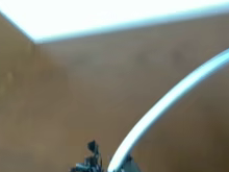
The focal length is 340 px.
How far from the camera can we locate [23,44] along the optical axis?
3.509 feet

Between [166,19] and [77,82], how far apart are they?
24.7 cm

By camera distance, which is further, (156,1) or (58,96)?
(58,96)

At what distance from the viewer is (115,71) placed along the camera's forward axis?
0.71 metres

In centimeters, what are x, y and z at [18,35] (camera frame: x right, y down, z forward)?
(-30.8, -16.0, 105.8)

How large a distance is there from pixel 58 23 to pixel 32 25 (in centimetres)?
12.2

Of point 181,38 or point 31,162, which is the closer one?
point 181,38

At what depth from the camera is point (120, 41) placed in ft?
2.52

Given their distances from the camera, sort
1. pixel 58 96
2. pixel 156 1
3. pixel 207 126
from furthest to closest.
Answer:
pixel 58 96 > pixel 156 1 > pixel 207 126

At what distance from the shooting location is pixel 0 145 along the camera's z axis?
84.6 centimetres

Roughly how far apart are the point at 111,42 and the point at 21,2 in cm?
32.0

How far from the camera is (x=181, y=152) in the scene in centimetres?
49.7

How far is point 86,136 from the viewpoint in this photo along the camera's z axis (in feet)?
2.15

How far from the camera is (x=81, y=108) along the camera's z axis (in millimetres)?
714

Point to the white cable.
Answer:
(201, 72)

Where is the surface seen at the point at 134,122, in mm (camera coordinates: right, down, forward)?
(34, 62, 590)

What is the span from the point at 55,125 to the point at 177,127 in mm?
311

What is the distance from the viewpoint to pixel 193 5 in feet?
2.14
